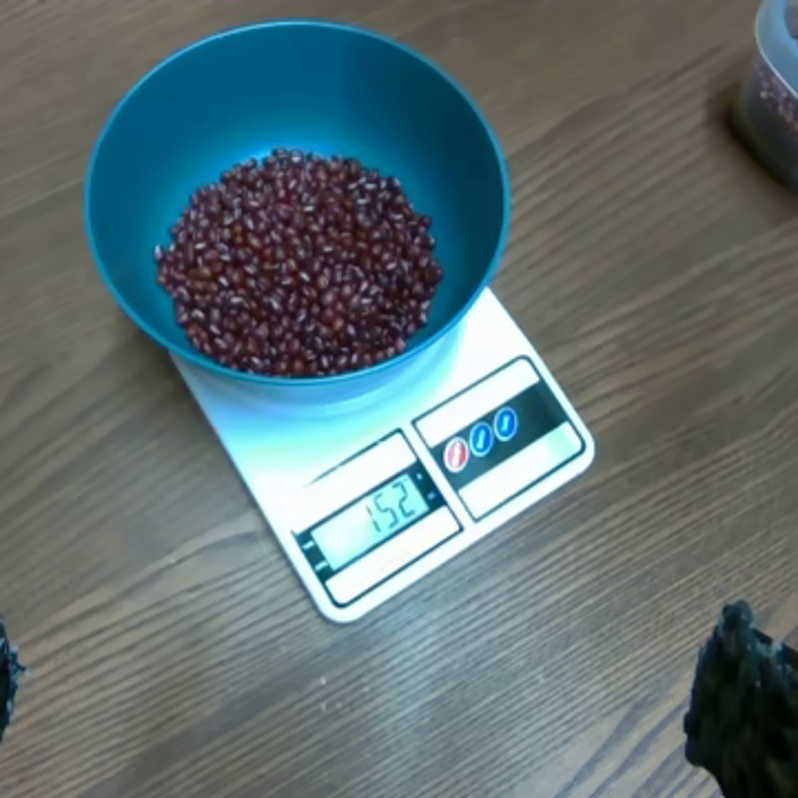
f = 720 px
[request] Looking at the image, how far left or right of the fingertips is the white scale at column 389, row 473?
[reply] right by 1.1 cm
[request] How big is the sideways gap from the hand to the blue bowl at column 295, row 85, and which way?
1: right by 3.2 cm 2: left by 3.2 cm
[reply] 2
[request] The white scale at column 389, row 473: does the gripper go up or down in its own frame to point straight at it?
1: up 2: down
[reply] 2
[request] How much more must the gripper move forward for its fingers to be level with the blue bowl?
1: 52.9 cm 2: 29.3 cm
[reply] 2
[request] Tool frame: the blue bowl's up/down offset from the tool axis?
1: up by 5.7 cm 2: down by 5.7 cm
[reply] 1
